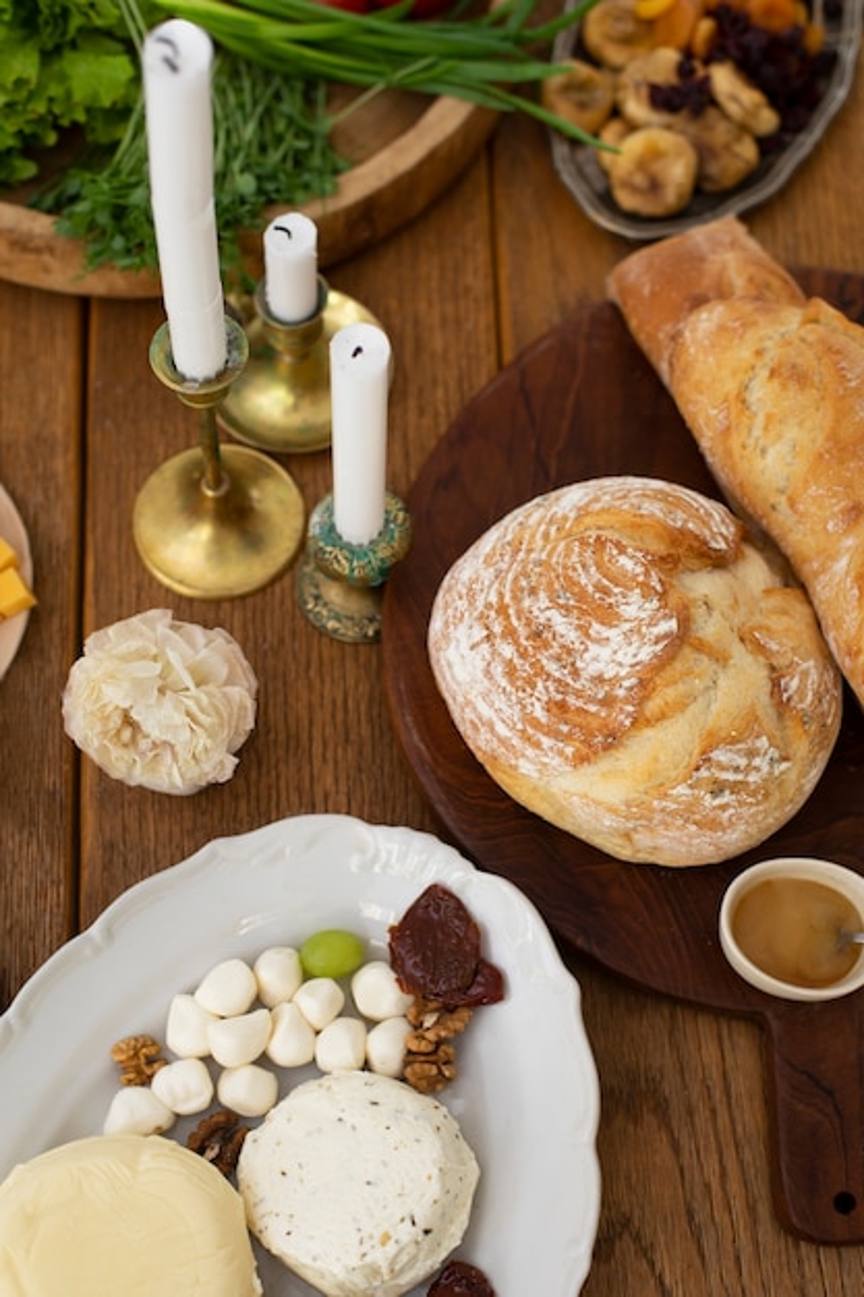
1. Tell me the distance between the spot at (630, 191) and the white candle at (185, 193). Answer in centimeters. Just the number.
41.7
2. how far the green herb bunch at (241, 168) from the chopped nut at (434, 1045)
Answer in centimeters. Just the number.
49.0
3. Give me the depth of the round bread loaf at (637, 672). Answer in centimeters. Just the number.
111.7
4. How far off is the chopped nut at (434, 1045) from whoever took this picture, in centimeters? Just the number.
112.0
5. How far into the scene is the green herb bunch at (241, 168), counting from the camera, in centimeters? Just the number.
129.4
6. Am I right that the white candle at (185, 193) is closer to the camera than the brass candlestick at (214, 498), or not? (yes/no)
Yes
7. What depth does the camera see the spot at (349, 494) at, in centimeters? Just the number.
116.1
